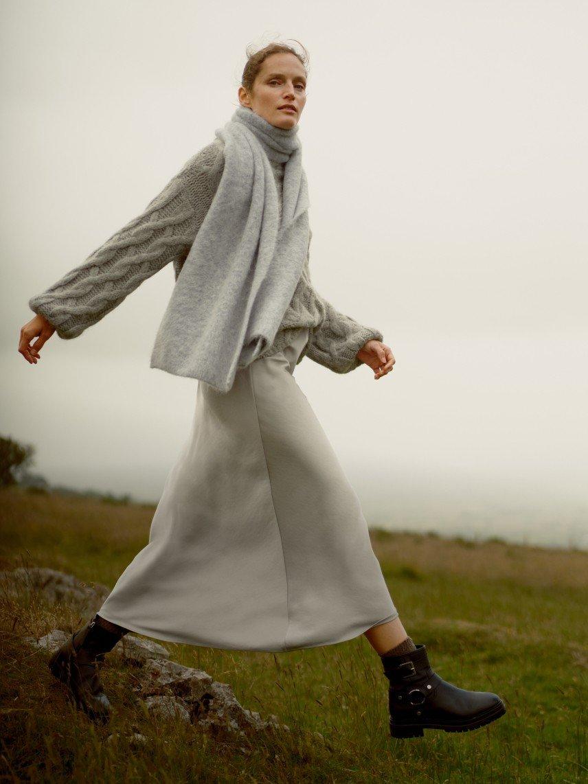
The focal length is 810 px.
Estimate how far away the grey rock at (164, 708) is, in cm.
318.2
